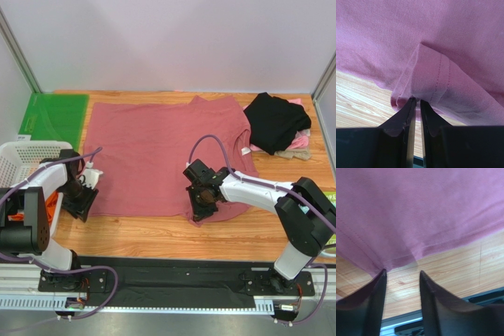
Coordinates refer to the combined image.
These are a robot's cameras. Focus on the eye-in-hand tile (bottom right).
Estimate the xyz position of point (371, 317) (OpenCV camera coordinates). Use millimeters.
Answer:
(-24, 32, 72)

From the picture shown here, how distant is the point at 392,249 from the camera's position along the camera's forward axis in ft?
0.422

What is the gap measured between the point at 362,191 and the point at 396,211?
25mm

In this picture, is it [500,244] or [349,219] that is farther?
[500,244]

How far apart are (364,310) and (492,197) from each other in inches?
4.21

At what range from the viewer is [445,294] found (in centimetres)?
8.8

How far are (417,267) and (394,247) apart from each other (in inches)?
1.48

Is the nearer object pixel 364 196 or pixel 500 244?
pixel 364 196

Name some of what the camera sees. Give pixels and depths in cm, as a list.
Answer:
- shirt [399, 210]: 10.2 cm

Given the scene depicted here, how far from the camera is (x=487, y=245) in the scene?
5.83 inches

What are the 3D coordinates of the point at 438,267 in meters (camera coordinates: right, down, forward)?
(0.019, 0.016, 0.160)

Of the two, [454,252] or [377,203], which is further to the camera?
[454,252]

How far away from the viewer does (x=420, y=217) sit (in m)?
0.110

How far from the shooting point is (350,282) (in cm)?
15.2

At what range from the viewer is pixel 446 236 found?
0.423ft

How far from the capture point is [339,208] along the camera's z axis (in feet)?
0.303

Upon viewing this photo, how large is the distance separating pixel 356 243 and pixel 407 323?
21.3 centimetres

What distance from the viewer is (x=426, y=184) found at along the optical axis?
0.093 metres
